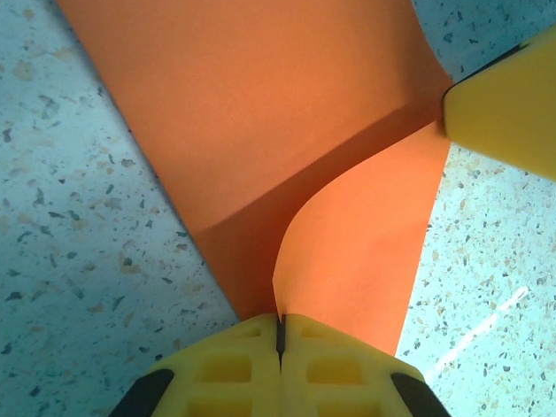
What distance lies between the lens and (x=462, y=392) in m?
0.123

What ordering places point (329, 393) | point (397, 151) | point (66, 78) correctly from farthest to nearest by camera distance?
point (397, 151) → point (66, 78) → point (329, 393)

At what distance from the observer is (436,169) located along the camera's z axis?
0.114 metres

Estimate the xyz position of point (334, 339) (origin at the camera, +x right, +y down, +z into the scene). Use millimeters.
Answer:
(12, 28, 74)

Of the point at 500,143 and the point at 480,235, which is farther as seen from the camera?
the point at 480,235

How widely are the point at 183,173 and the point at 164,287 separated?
0.029 m

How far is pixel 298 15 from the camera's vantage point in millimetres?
95

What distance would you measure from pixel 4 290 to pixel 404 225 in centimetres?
10.6

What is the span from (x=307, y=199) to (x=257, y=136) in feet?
0.073

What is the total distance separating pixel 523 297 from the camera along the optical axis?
13.5cm

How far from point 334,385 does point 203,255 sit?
0.045 metres

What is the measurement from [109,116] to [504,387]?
163 mm

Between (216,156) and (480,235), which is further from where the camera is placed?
(480,235)

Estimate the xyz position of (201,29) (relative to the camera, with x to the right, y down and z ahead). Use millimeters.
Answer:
(-19, -44, 85)

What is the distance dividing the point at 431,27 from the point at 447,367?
0.384ft

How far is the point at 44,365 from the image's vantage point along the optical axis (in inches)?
2.98

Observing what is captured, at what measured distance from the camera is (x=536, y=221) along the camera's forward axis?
0.137 m

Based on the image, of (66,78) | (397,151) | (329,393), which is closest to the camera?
(329,393)

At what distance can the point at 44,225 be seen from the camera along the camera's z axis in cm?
7.5

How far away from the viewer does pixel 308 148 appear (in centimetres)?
9.7

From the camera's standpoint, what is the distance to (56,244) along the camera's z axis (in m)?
0.076

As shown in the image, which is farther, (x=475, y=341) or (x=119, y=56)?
(x=475, y=341)

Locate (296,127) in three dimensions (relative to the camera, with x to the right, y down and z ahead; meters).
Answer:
(0.005, -0.022, 0.095)
